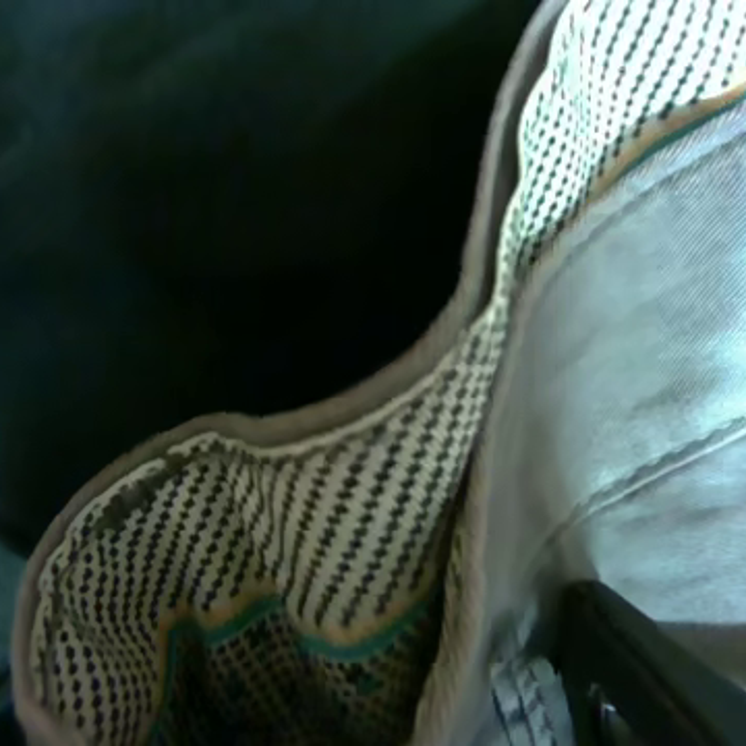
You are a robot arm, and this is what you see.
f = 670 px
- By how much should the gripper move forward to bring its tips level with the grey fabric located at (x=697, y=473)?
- 13 millimeters
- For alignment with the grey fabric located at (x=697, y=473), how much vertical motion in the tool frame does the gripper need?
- up by 15 millimeters
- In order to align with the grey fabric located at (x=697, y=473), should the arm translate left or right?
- right
